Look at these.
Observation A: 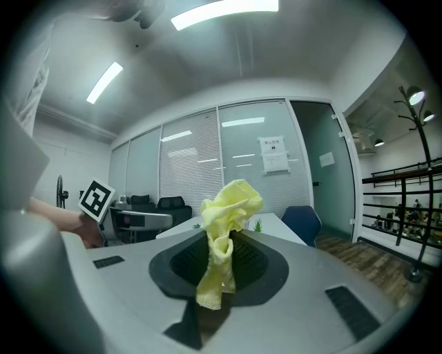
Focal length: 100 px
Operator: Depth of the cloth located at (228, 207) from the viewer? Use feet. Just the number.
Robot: 0.3
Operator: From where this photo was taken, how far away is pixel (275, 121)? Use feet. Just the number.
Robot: 4.3
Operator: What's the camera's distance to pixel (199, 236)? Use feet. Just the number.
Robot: 0.3
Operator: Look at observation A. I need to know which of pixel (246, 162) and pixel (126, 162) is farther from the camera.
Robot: pixel (126, 162)
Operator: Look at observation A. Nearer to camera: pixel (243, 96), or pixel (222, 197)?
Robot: pixel (222, 197)
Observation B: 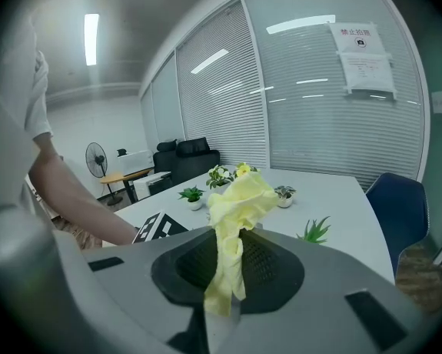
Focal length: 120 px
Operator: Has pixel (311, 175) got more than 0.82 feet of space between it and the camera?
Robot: yes
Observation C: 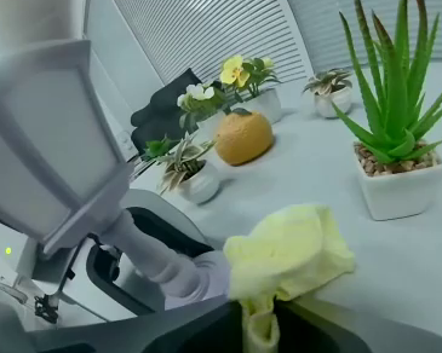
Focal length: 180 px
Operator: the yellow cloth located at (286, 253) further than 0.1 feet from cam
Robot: yes
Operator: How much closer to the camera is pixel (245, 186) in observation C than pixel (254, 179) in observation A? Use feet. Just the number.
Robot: 3.5
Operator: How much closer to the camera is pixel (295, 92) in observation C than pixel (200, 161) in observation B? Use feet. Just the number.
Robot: 1.9
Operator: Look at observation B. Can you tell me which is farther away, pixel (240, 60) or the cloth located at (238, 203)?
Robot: pixel (240, 60)
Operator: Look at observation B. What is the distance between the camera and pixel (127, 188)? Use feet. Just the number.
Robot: 4.9
